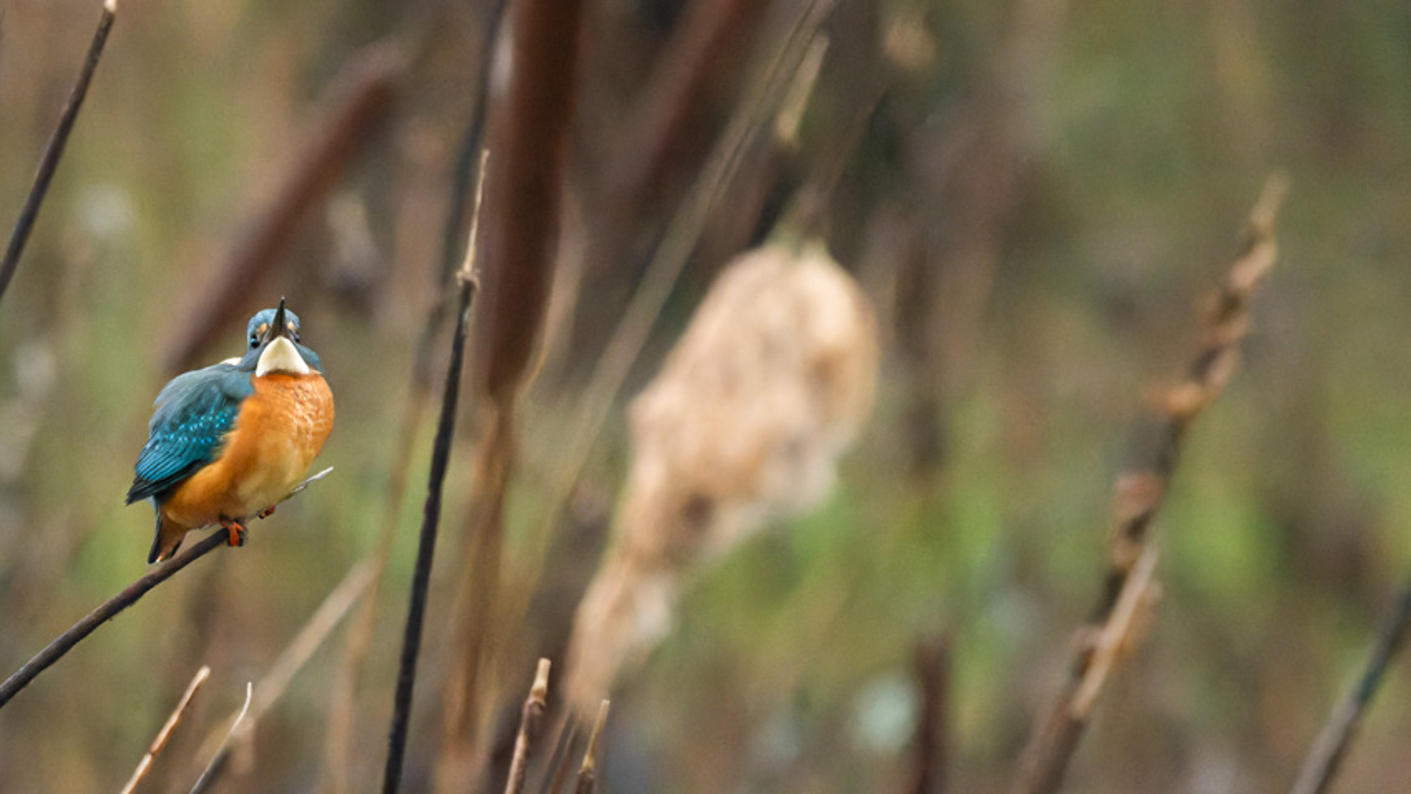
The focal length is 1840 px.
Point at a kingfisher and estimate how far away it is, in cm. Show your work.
Pixel: (233, 436)
Opposite edges: (148, 562), (304, 347)
Apparent size = sqrt((304 - 148)**2 + (562 - 347)**2) = 266 px
Physical size ~ 12.1 cm
Depth = focal length * physical size / apparent size = 1840 * 12.1 / 266 = 83.7 cm
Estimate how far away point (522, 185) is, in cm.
105.0
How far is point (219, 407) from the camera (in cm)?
84.8
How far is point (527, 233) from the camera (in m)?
1.053
